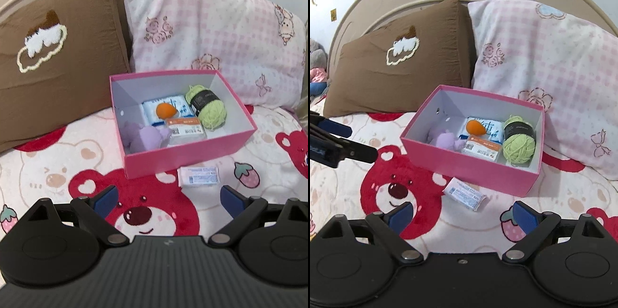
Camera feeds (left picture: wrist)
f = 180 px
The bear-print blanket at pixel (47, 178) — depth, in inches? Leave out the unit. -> 13.6
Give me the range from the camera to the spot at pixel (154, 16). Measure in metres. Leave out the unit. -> 0.322
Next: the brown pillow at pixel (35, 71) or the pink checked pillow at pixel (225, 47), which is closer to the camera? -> brown pillow
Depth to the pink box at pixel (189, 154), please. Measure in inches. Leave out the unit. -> 13.2
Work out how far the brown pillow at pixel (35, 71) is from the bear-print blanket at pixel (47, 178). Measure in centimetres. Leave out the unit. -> 24.6
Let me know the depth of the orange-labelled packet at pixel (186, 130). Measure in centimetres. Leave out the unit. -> 39.9
